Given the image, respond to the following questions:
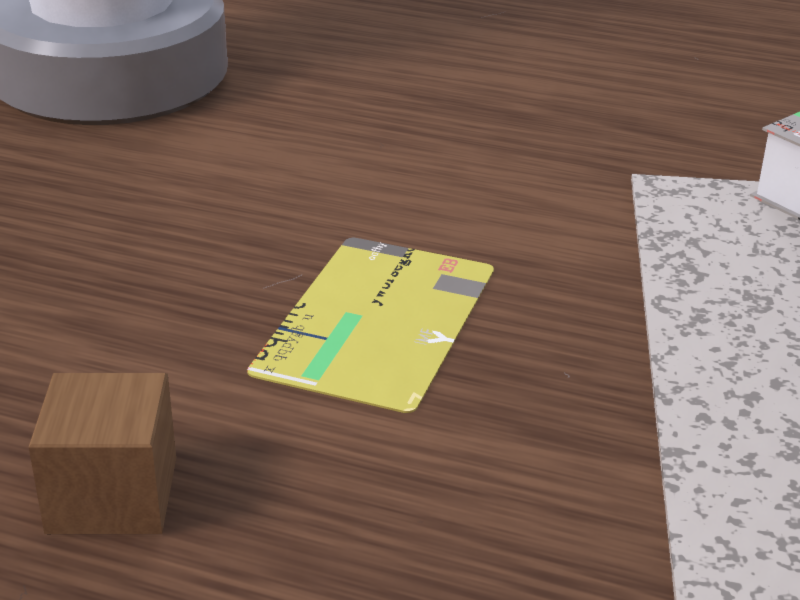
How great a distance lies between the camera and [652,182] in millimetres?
498

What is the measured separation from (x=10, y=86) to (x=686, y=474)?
323mm

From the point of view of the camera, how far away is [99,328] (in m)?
0.416

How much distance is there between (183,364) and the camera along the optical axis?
15.80 inches

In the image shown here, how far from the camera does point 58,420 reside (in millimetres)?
330

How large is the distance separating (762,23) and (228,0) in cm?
26.1

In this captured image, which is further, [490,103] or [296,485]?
[490,103]

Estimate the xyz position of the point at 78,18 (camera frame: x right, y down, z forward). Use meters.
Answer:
(-0.129, -0.113, 0.529)

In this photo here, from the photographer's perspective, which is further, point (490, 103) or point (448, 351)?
point (490, 103)

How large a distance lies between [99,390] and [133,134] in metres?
0.211

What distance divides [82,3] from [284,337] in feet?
0.638

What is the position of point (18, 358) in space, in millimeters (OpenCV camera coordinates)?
(-116, 18, 403)

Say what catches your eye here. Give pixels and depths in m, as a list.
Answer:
- cube [104,453]: 0.324 m

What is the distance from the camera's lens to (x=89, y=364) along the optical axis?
0.401 meters

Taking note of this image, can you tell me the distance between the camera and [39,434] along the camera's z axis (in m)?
0.326

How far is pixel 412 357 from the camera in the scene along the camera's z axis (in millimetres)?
405

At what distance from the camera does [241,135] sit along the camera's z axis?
530 millimetres
